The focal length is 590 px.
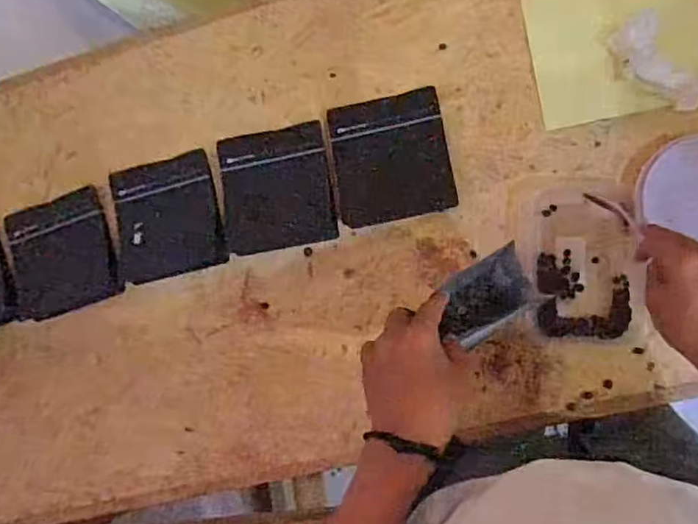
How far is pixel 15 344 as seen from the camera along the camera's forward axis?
835 mm

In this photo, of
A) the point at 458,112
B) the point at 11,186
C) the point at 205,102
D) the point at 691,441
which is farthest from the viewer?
the point at 11,186

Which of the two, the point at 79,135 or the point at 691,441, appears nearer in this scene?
the point at 691,441

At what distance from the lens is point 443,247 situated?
665 millimetres

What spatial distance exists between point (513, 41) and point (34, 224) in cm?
65.7

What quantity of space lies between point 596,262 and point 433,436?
30.5 centimetres

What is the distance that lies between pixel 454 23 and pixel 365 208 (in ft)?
0.802

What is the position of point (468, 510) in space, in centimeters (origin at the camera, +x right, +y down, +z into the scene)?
(7.7, 15.8, 37.3)

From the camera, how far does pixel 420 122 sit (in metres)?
0.680

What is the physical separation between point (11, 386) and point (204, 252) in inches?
12.41

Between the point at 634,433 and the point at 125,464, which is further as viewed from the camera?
the point at 125,464

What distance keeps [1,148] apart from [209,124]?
0.303 m

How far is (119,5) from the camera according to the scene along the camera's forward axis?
135.9cm

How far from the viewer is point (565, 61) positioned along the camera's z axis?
63.5 cm

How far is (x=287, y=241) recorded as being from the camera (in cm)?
73.1

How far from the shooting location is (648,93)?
0.602m

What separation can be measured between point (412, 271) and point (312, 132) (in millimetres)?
209

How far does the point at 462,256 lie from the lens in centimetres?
65.6

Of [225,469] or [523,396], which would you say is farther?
[225,469]

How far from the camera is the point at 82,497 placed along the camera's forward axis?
79.6cm

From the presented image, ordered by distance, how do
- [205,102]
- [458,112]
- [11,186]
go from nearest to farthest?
1. [458,112]
2. [205,102]
3. [11,186]

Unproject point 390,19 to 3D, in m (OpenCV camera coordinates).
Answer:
(0.053, -0.295, 0.708)

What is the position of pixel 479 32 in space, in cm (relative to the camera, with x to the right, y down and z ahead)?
(15.6, -27.1, 67.3)
